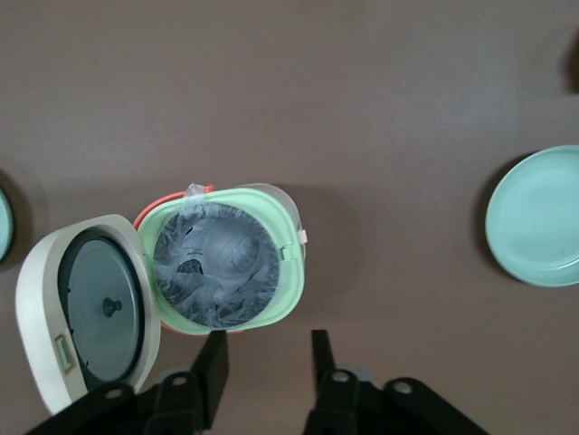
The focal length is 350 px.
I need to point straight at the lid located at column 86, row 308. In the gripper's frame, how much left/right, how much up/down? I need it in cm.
Shift 17.0cm to the left and 4.3cm down.
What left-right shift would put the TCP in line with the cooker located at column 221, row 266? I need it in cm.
Just about 6.9cm to the left.
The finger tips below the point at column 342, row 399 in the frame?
No.
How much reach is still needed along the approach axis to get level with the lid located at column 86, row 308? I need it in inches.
It's 5.5in.
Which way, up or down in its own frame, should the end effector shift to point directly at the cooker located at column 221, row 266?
Shift down.
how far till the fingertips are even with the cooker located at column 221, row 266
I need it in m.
I'd say 0.219m.
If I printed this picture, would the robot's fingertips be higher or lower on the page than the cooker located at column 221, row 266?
In the picture, the robot's fingertips appear lower than the cooker located at column 221, row 266.
